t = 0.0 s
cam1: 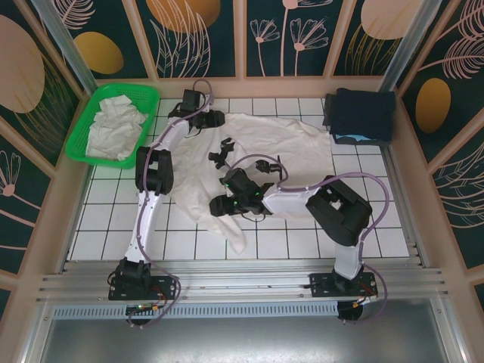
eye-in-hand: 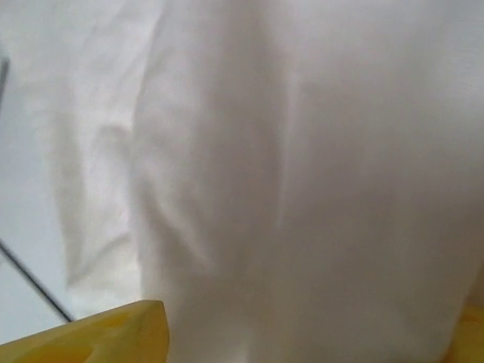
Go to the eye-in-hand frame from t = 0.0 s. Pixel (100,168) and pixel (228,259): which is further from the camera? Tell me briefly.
Depth comparison of pixel (100,168) and pixel (228,259): the farther is pixel (100,168).

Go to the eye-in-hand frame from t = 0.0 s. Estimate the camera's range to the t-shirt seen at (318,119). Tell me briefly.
Along the camera's viewing axis, the t-shirt seen at (318,119) is 105 millimeters out.

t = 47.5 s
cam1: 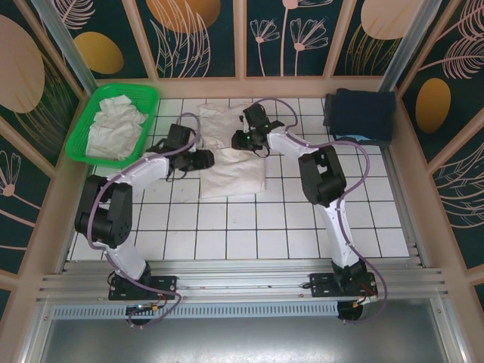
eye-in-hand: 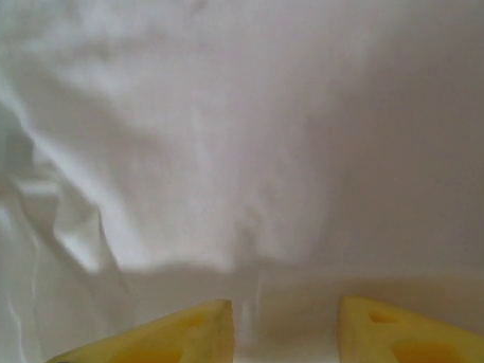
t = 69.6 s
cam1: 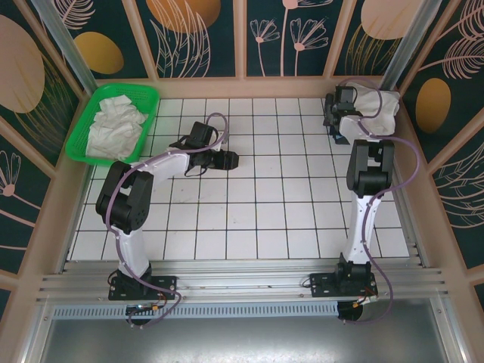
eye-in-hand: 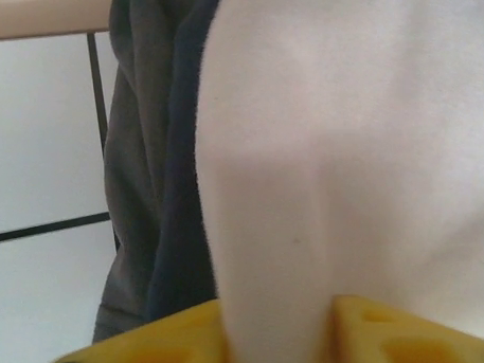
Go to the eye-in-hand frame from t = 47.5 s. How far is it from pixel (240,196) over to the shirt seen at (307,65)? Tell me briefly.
From pixel (240,196) to the shirt seen at (307,65) it is 47 millimeters.

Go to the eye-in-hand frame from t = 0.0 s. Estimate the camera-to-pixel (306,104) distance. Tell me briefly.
The range from the camera to pixel (306,104) is 107 millimeters.

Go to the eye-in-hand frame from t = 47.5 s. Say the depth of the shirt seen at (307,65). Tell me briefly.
The shirt seen at (307,65) sits 128 millimeters from the camera.

